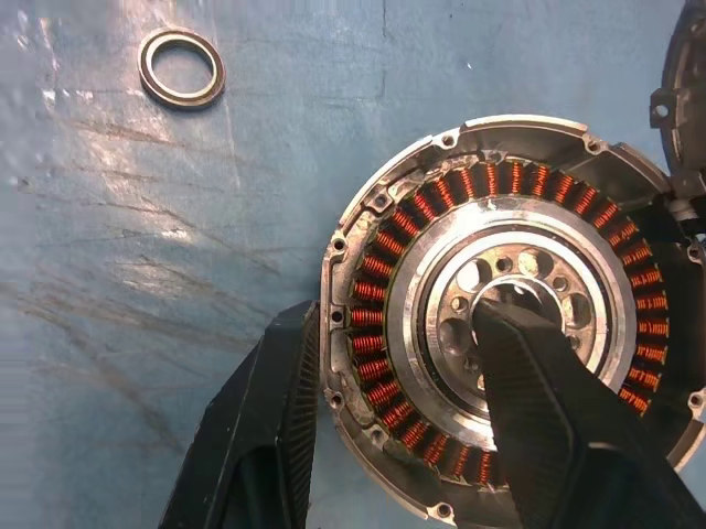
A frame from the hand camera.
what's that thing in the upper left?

a metal ring, looks like a bearing

How far is the motor housing at column 441, row 220 away from the surface at column 84, row 496? A rough figure will do.

~0.10 meters

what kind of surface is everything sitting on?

A scuffed, scratched blue surface.

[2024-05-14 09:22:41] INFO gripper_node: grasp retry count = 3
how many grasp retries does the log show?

3 retries

From where this photo was taken, how far away is the surface at column 128, row 43? A rough figure will do.

~0.10 meters

I need to know: is the motor housing at column 441, row 220 over 0.06 meters from the camera? Yes or no?

Yes

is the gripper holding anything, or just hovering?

It doesn't look like it's holding anything; the black fingers are open, with one over the round metal assembly.

Could you tell me how far apart the surface at column 414, row 492 and the surface at column 61, row 500 really are? A rough figure will do.

~0.07 meters

